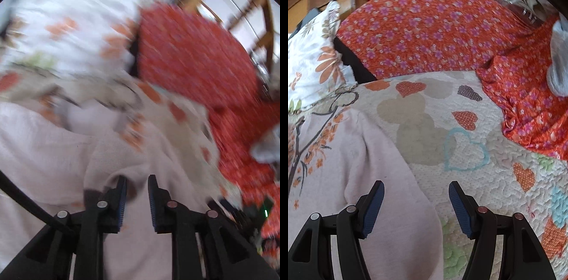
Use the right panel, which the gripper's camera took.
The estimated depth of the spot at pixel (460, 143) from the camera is 241 millimetres.
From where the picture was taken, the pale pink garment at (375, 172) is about 194 millimetres away.
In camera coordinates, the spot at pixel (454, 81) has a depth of 396 millimetres.
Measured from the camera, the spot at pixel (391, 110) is 290 millimetres away.
